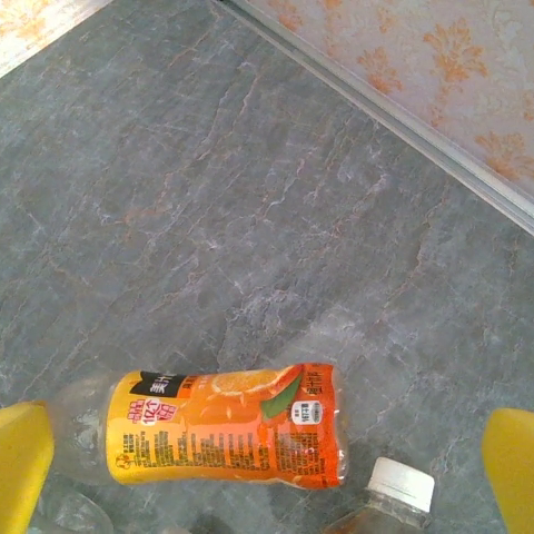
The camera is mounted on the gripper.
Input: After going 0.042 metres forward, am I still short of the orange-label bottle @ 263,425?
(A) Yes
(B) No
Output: A
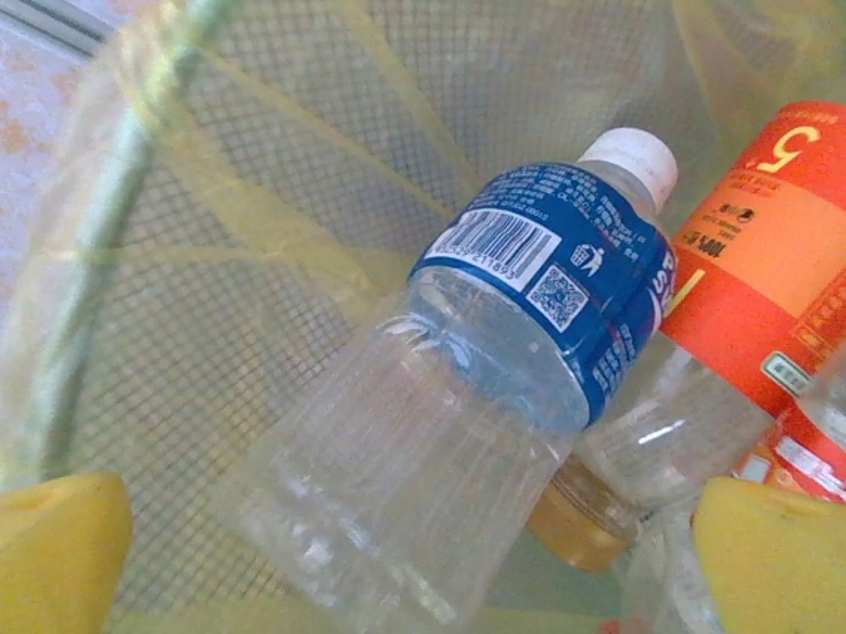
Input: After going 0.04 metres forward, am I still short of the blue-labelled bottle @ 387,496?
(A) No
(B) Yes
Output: A
